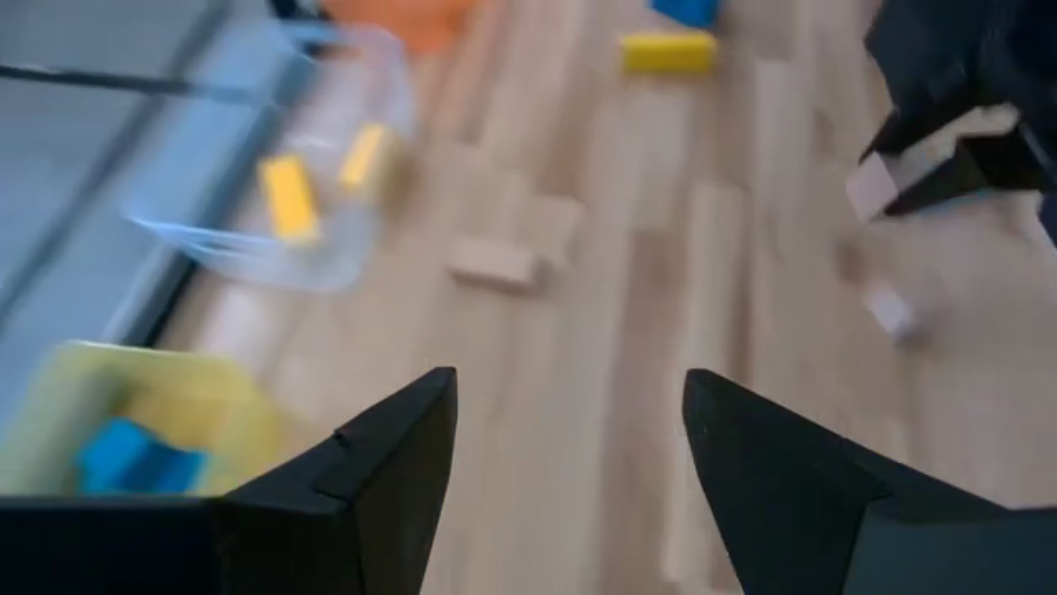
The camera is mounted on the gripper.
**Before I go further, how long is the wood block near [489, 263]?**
6.6 centimeters

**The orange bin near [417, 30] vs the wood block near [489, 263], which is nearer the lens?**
The wood block

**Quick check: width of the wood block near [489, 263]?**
3.4 centimeters

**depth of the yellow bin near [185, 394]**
35.8 centimeters

